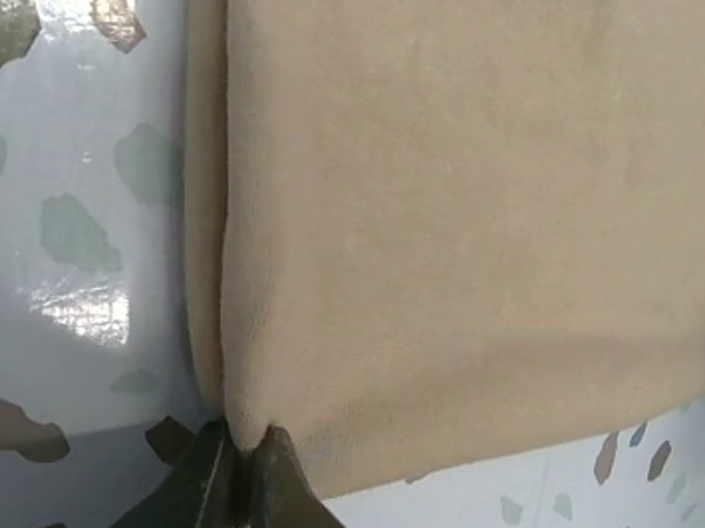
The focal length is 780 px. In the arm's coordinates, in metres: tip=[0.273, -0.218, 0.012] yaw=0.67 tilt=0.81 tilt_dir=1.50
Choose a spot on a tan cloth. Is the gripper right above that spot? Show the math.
Tan cloth: pixel (543, 74)
Going straight down, the gripper lands at: (236, 435)
Error right in the image ≈ 0.080 m
Error up in the image ≈ 0.069 m
Image right, in the arm's axes = (cos(yaw), sin(yaw)) = (cos(0.67), sin(0.67)) = (0.784, 0.621)
Image up, in the arm's axes = (-sin(yaw), cos(yaw)) = (-0.621, 0.784)
Move = error right × image right + error up × image up = 0.080 × (0.784, 0.621) + 0.069 × (-0.621, 0.784) = (0.020, 0.104) m
Target = tip + move = (0.273, -0.218) + (0.020, 0.104) = (0.293, -0.114) m
Length of the move = √(0.020² + 0.104²) = 0.106 m
Lined up (within 0.02 m)? 0.106 ≥ 0.02, so no
